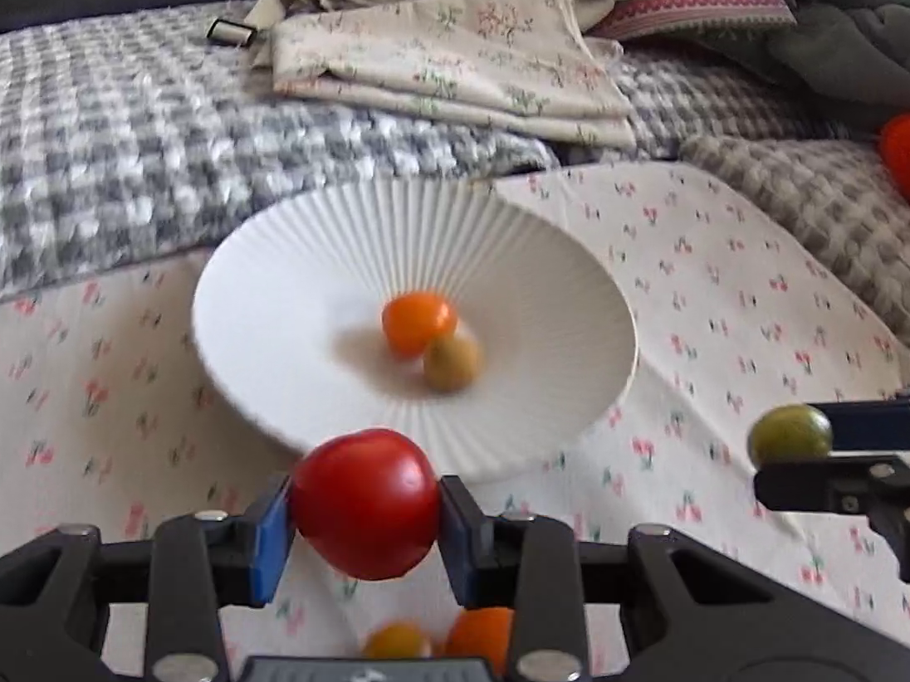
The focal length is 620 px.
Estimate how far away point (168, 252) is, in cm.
36.2
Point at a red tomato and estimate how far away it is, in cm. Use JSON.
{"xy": [363, 498], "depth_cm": 12.9}
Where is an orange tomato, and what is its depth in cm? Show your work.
Position in the image: (413, 319)
Opposite edges: (387, 341), (445, 299)
Apparent span = sqrt((445 - 387)^2 + (341 - 299)^2) = 72 px
Actual span: about 3.5 cm
Depth = focal length * actual span / apparent span = 620 * 3.5 / 72 = 30.1 cm
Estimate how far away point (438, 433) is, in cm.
25.5
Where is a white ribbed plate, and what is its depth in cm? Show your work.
Position in the image: (293, 292)
Opposite edges: (197, 285), (635, 359)
Apparent span = sqrt((635 - 197)^2 + (359 - 285)^2) = 444 px
Actual span: about 21.0 cm
Depth = focal length * actual span / apparent span = 620 * 21.0 / 444 = 29.3 cm
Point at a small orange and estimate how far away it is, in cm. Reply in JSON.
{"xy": [478, 633], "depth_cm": 18.3}
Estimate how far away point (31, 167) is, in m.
0.34
